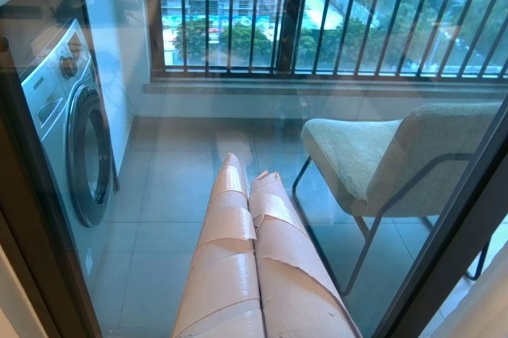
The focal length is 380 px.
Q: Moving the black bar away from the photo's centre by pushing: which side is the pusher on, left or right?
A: left
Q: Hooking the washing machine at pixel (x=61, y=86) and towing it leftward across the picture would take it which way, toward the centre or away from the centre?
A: away from the centre
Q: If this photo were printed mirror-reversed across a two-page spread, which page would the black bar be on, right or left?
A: left
